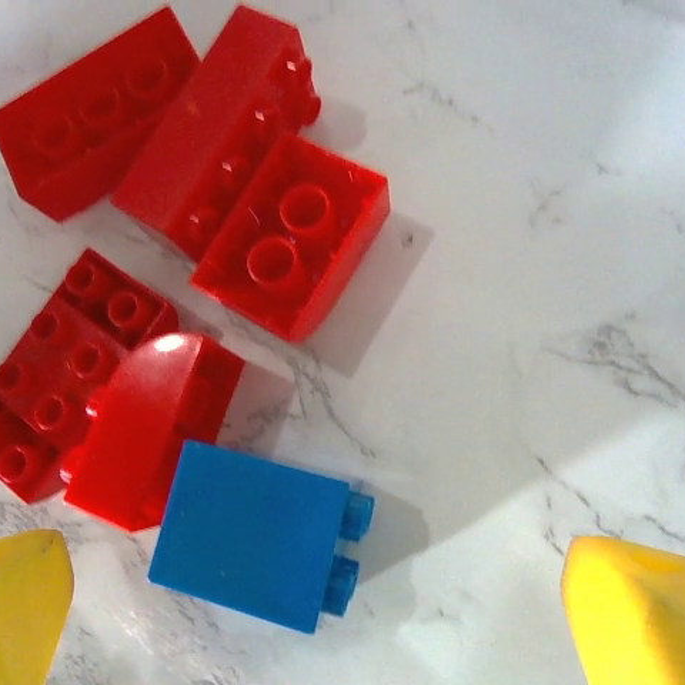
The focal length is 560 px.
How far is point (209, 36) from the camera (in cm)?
18.4
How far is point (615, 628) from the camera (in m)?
0.08
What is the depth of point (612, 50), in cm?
15.9
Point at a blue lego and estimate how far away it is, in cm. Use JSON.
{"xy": [251, 531], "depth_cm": 11.9}
